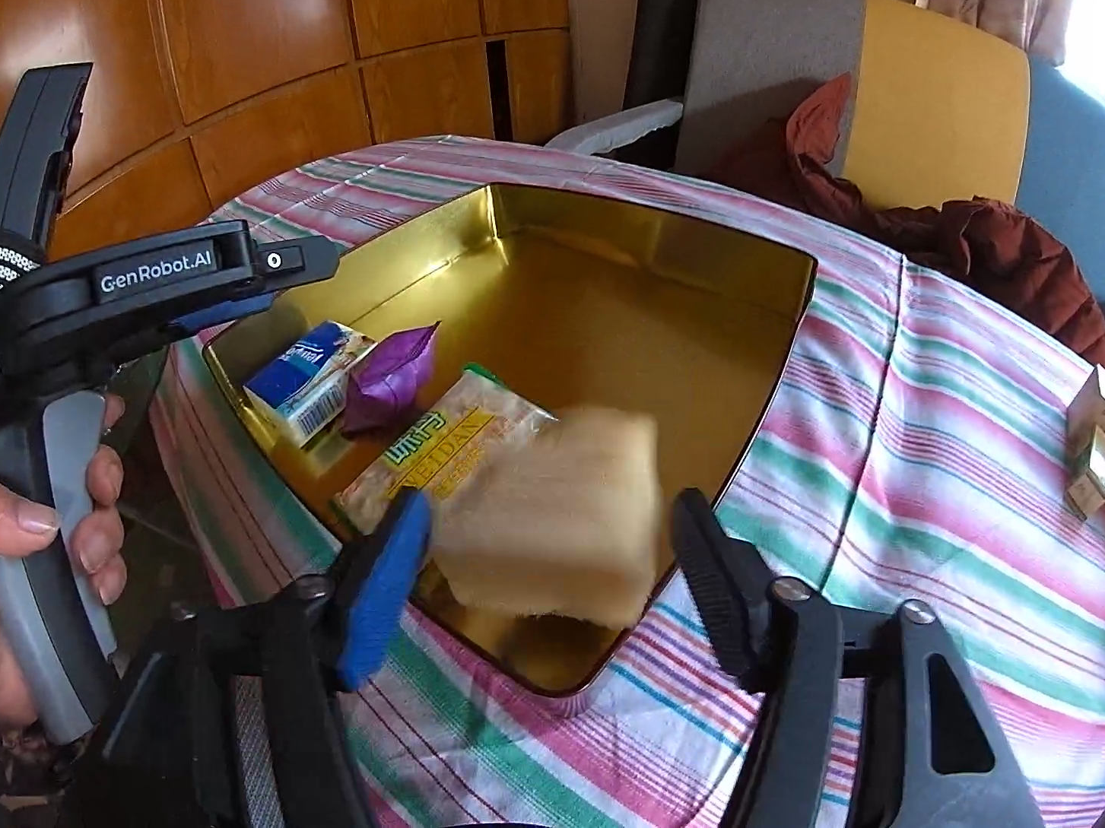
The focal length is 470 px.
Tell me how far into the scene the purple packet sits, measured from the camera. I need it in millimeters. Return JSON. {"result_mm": 212}
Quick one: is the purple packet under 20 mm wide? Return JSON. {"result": false}
